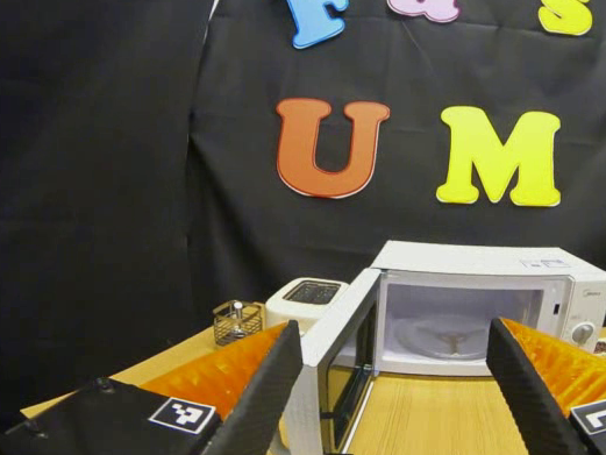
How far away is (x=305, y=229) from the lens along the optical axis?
3.243 feet

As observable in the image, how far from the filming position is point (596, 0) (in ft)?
2.131

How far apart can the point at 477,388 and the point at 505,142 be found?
2.245 ft

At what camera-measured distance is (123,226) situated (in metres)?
0.864

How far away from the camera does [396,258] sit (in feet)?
1.984

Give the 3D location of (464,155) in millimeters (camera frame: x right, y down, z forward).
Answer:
(409, -204, 861)

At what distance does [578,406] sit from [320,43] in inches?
42.13

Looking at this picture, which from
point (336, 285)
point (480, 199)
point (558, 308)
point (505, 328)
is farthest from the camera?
point (480, 199)

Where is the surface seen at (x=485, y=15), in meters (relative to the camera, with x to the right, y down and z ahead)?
(0.487, -0.675, 0.789)

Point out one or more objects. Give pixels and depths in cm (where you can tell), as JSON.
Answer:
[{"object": "microwave", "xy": [494, 300], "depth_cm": 54.5}, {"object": "small wire basket", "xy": [236, 320]}, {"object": "white toaster", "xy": [304, 301], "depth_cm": 59.3}]

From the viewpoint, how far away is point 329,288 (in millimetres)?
676

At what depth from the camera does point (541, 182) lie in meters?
0.796

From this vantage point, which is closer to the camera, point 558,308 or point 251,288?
point 558,308

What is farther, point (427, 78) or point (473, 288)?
point (427, 78)

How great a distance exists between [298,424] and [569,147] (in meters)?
0.941

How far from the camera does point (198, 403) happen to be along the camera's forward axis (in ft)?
0.316

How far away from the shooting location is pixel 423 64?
2.838 feet

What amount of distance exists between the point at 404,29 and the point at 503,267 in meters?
0.780
